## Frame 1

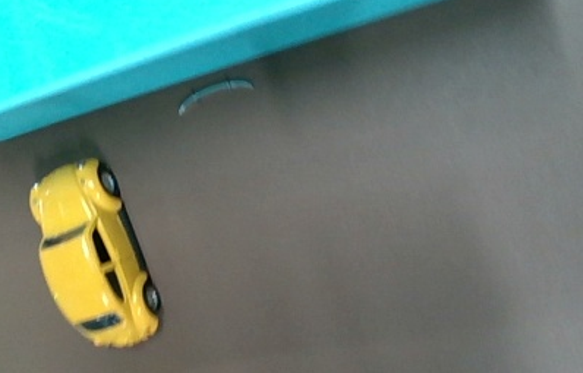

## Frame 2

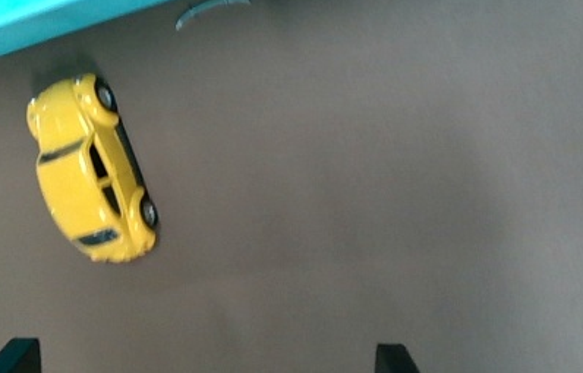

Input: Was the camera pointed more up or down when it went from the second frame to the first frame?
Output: Up
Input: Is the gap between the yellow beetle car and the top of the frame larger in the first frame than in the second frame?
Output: Yes
